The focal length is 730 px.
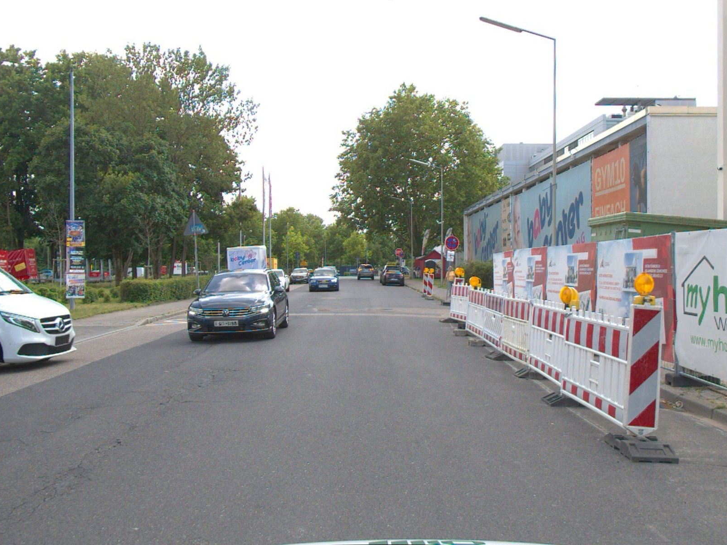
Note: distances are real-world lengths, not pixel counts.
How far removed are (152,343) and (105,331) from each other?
4742 mm

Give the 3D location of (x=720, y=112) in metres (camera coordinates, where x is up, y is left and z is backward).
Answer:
(4.74, -11.11, -22.46)

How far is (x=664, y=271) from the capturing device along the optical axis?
10.4 metres

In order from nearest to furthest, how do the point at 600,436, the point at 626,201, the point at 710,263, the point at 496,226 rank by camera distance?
the point at 600,436 → the point at 710,263 → the point at 626,201 → the point at 496,226

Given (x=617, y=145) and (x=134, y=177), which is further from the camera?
(x=134, y=177)

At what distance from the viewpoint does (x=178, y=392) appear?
9.32 m

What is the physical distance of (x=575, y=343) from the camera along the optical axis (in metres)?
8.46

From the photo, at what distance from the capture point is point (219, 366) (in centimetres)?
1168

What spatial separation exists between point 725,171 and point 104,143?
4079 cm

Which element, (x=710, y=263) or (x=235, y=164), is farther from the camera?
(x=235, y=164)

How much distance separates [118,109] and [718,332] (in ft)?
179

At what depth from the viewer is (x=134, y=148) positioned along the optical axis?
53.6 metres

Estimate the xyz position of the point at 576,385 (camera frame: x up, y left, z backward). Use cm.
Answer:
(-124, -245, -835)

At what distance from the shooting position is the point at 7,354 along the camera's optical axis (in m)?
12.0

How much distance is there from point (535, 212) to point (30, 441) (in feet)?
142

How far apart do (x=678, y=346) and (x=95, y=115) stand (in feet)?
198

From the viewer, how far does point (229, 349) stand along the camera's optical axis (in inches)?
561

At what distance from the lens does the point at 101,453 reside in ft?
20.7

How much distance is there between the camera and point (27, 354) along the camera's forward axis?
12.2 meters

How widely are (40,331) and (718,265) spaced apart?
10300 millimetres

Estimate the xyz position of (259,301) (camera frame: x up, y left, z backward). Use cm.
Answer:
(-59, 223, -1584)

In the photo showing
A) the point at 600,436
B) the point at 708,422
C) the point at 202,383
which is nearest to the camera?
the point at 600,436

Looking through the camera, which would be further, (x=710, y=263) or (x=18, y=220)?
(x=18, y=220)
